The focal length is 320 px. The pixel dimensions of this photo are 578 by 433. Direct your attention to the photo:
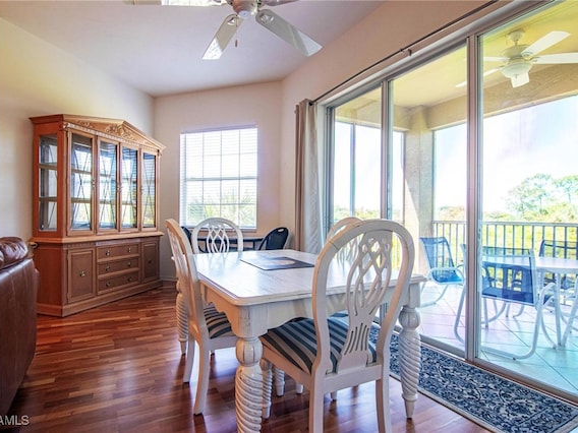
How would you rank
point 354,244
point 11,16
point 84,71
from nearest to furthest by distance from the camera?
point 354,244
point 11,16
point 84,71

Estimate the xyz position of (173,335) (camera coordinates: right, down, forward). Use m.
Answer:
(-0.95, 0.98, 2.62)

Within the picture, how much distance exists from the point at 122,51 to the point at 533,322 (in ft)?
14.6

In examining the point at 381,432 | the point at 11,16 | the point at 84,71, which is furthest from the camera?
the point at 84,71

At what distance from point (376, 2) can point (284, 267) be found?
2356mm

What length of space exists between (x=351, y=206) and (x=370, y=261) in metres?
2.36

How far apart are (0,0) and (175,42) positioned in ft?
4.60

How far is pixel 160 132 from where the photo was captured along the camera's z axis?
4853 mm

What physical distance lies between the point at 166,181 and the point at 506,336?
174 inches

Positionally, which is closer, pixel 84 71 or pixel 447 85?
pixel 447 85

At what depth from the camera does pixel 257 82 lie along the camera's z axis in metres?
4.43

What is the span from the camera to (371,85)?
3056mm

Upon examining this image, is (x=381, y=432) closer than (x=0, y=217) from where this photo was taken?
Yes

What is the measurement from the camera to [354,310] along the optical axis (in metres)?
1.22

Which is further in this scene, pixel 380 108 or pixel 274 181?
pixel 274 181

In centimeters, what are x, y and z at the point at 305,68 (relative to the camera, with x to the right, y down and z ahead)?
(20, -178, 385)

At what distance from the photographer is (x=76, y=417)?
1.55 m

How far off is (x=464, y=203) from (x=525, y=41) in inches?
41.7

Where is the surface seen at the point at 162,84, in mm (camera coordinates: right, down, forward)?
(-1758, -1826, 4419)

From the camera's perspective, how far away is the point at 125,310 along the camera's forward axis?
3.29 meters

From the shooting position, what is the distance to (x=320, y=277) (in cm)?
113

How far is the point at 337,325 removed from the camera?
159 centimetres

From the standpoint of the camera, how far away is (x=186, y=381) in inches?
73.2
